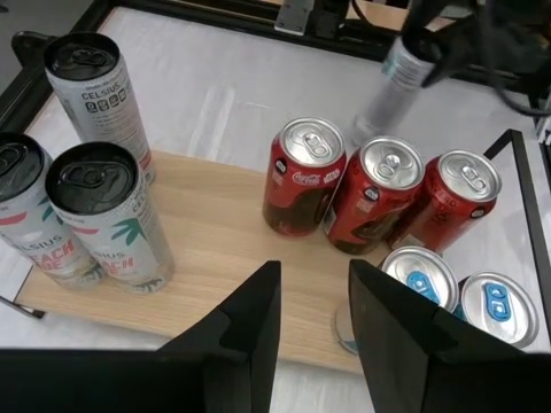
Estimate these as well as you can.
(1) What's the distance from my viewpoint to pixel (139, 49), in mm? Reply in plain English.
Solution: Roughly 581 millimetres from the viewpoint.
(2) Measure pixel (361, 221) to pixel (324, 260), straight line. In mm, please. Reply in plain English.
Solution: 72 millimetres or so.
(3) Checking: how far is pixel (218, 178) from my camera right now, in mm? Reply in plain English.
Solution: Estimated at 420 millimetres.
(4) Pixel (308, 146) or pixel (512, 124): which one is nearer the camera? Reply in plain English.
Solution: That's pixel (308, 146).
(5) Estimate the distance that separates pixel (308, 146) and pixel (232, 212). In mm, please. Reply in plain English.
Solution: It's about 133 millimetres.
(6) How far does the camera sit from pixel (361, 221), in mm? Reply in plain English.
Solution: 334 millimetres from the camera.
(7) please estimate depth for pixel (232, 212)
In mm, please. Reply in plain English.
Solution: Pixel (232, 212) sits about 401 millimetres away.
